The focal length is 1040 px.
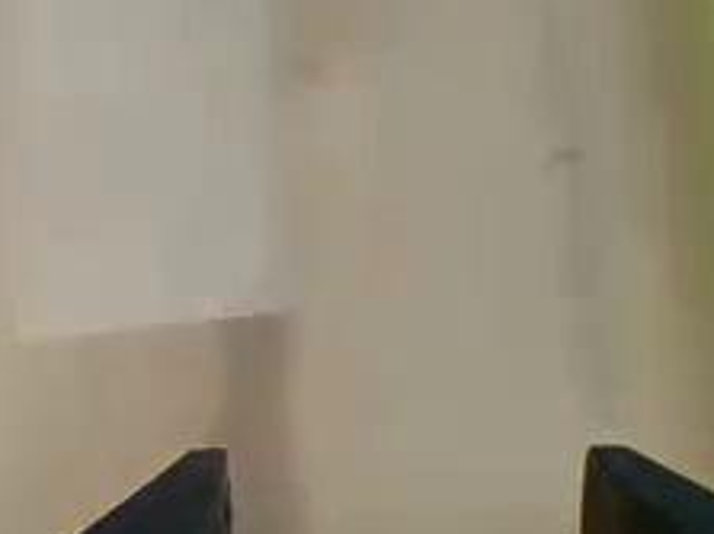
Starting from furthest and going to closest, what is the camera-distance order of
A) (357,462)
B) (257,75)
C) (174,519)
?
(257,75) → (357,462) → (174,519)

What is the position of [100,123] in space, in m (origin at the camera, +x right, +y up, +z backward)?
(-0.041, 0.023, -0.166)

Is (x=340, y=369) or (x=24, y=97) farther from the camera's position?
(x=24, y=97)

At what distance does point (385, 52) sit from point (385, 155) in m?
0.02

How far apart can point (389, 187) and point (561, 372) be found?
0.04 m

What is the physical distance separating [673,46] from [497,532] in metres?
0.08

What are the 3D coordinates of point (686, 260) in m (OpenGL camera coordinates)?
(0.045, 0.001, -0.144)

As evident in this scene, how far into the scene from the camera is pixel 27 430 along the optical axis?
0.15 metres

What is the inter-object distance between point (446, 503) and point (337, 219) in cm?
4.5

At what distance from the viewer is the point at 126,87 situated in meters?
0.17

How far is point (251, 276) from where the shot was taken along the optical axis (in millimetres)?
154

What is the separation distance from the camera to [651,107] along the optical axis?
0.15 metres

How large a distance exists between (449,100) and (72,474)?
0.08 meters

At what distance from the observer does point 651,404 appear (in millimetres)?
137

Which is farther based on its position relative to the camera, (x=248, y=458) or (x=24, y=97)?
(x=24, y=97)

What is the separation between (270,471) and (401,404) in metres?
0.02

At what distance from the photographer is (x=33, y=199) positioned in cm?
16.3

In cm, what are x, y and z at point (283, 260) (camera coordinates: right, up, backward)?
(-1.1, 0.1, -15.4)

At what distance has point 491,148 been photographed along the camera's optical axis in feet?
0.51

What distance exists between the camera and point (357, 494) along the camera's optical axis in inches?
5.53

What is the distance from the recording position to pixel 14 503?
0.477 ft

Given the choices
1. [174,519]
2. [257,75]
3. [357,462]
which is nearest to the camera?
[174,519]

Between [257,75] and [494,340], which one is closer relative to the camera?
[494,340]
